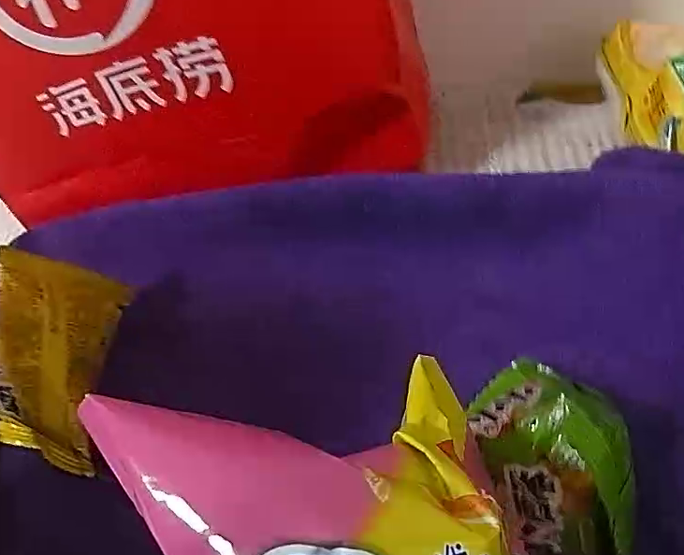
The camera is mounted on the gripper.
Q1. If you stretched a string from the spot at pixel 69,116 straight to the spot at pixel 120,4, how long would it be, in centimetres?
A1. approximately 6.7 cm

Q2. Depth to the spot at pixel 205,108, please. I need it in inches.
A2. approximately 9.1 in

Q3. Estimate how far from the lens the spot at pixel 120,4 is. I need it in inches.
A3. approximately 7.6 in

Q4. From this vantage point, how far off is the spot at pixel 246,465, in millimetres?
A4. approximately 82 mm

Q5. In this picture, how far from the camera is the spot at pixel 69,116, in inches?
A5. approximately 9.4 in

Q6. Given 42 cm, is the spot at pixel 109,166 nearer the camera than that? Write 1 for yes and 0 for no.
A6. 1

